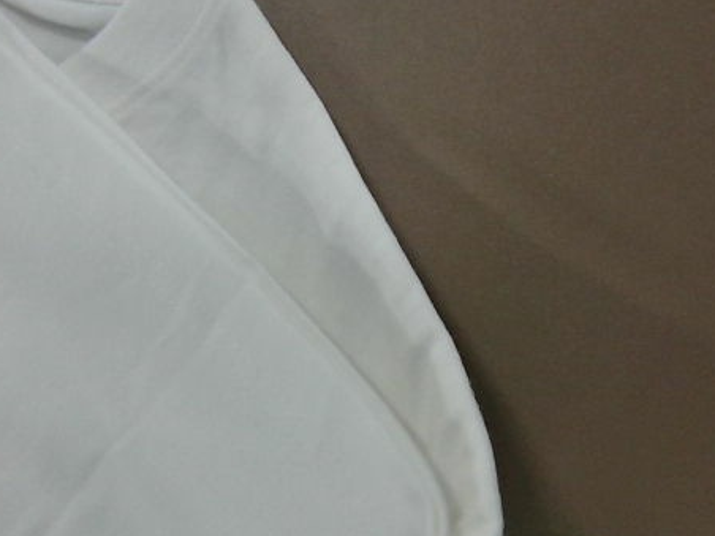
Estimate how far from the lens point [399, 146] is. Report lengths in inches. Leave out the unit. Answer: 8.0
Distance of point [274, 329] relative to point [79, 486]? Report lengths in inches. Leave out the unit. Answer: 3.0
Distance from point [41, 443] to point [457, 67]? Report lengths in inches. Leave out the unit. Answer: 6.5
